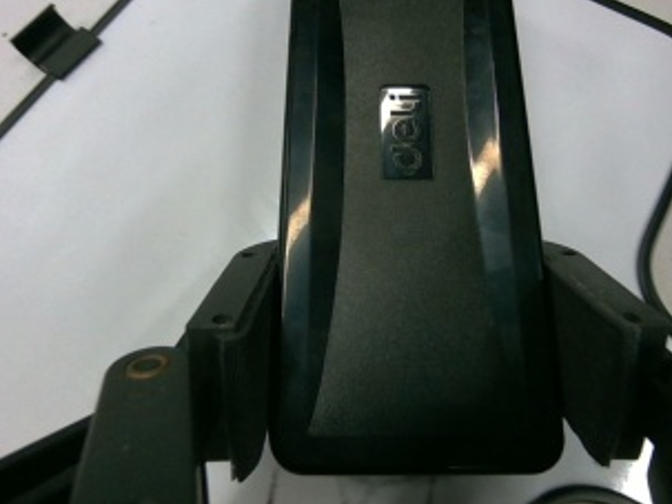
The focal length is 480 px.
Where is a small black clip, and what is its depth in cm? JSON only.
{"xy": [54, 45], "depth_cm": 14.1}
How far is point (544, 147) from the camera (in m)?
0.127
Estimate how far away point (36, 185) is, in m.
0.126
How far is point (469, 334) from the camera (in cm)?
7.7
